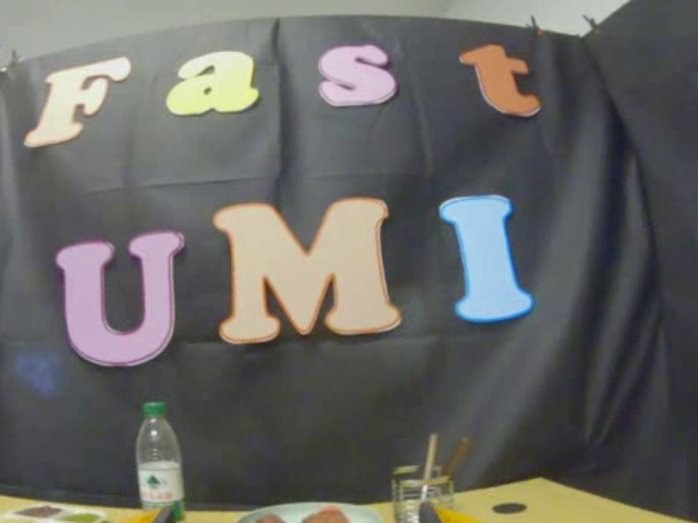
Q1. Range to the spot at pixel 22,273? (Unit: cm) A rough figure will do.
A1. 98 cm.

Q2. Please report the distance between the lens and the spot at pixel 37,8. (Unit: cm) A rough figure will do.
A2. 135 cm.

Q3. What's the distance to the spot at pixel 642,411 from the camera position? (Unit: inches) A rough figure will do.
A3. 37 in.

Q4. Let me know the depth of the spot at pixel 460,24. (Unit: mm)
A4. 1381 mm.

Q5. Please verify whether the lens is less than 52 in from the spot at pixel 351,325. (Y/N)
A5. Y.

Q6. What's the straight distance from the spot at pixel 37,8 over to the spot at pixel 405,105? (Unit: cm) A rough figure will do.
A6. 150 cm.

